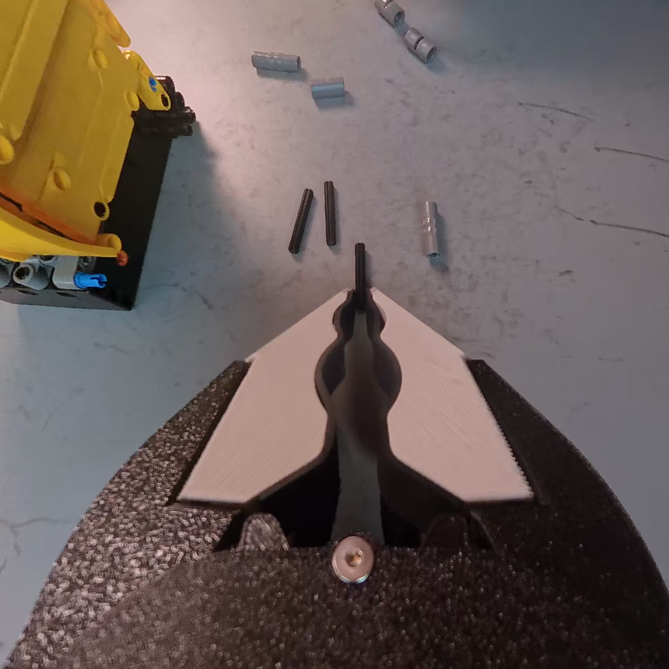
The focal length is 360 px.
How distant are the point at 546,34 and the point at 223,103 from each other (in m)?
0.166

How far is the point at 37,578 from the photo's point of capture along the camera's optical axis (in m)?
0.149

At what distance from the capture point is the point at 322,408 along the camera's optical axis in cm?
8.3

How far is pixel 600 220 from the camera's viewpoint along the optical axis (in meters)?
0.146

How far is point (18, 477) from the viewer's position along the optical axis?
0.159 m

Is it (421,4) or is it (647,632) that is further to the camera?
(421,4)

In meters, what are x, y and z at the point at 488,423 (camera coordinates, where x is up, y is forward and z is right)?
(-0.019, 0.076, 0.034)

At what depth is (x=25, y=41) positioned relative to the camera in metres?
0.101

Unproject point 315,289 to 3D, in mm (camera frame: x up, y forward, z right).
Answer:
(20, 159, -6)

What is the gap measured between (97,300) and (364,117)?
145 millimetres

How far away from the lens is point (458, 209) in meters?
0.157

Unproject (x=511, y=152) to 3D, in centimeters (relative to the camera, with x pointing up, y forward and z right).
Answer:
(8.5, 15.9, 8.4)

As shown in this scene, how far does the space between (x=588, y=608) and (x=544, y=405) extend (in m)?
0.102

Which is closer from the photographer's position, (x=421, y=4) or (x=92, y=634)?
(x=92, y=634)

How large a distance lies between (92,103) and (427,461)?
157mm

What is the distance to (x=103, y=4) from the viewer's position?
13.2 centimetres

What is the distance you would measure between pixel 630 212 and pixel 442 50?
121 millimetres

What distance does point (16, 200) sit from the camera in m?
0.110

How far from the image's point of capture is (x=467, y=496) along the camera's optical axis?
6.3 cm

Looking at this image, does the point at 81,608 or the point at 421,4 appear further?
the point at 421,4

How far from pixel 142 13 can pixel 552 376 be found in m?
0.283
